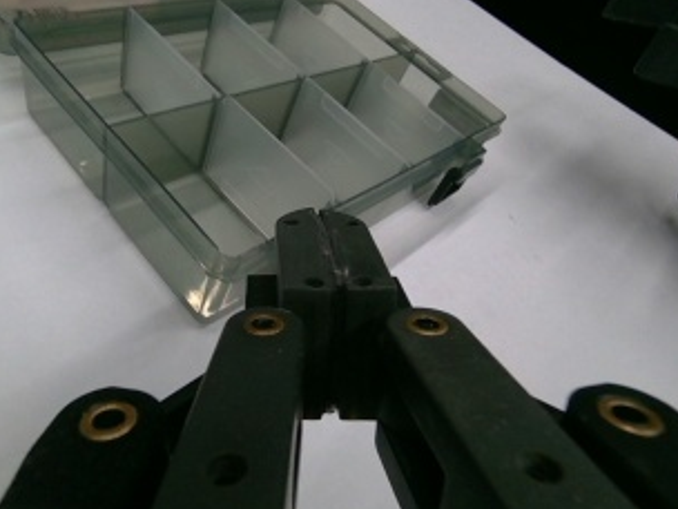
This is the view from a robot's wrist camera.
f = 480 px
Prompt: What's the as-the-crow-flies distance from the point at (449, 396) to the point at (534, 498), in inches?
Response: I'd say 0.6 in.

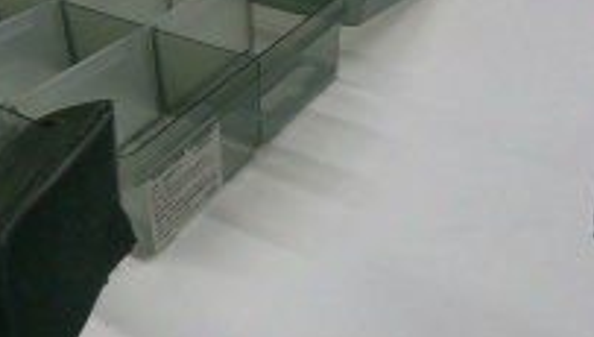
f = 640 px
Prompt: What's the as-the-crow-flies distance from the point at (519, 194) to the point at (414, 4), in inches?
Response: I'd say 6.0 in.

